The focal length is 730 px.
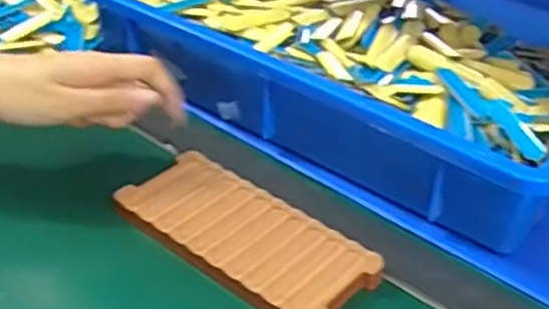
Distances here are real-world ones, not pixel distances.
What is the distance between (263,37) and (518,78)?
205 mm

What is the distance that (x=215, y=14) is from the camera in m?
0.628

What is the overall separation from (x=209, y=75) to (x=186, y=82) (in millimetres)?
49

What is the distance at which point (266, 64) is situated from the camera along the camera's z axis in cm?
53.8

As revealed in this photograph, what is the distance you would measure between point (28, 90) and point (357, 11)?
0.920 feet

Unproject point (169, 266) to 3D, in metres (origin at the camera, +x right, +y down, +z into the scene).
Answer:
(-0.065, 0.070, 0.461)

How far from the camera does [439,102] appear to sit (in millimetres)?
514

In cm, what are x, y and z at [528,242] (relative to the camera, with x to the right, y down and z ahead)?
(17.2, 6.0, 48.6)

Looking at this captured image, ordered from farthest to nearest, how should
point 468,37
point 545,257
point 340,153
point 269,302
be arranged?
point 468,37 → point 340,153 → point 545,257 → point 269,302

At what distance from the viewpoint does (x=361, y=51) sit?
57.8 centimetres

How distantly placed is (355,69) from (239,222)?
0.492 feet

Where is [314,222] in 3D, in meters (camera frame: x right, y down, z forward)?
(0.027, 0.045, 0.484)

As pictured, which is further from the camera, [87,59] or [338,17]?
[338,17]

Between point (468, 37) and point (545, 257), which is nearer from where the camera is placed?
point (545, 257)

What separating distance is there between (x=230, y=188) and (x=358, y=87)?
4.48 inches

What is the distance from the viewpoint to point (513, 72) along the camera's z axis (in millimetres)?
550

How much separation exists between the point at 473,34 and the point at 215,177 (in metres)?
0.250

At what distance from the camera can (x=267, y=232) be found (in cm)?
47.6

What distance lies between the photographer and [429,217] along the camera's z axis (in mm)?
491

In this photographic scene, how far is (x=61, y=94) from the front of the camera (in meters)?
0.490

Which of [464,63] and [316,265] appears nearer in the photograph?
[316,265]

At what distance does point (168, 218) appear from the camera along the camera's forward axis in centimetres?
48.8

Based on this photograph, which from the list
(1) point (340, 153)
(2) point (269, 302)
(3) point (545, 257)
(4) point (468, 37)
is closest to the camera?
(2) point (269, 302)
